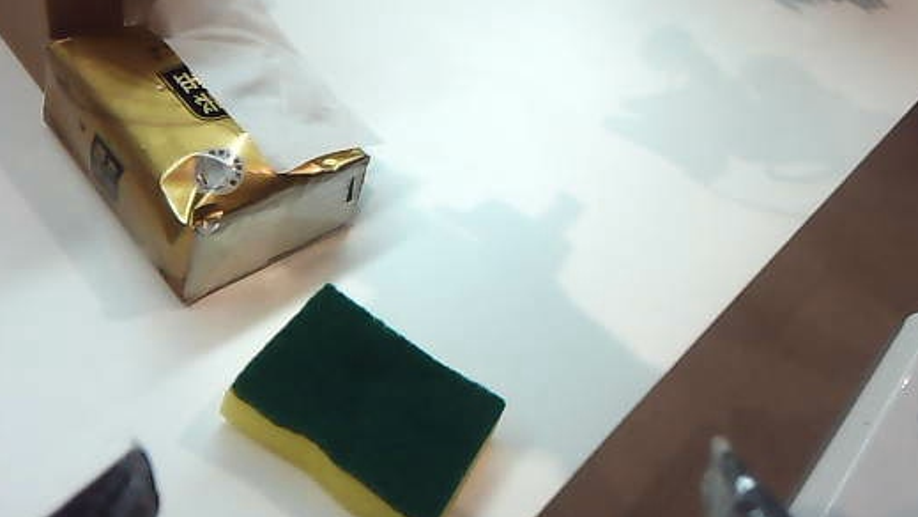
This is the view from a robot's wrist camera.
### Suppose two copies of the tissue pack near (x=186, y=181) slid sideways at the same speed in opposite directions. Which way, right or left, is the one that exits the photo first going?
left

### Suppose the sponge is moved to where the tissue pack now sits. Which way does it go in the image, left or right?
left

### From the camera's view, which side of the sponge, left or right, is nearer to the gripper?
right

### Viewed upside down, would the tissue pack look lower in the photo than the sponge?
yes

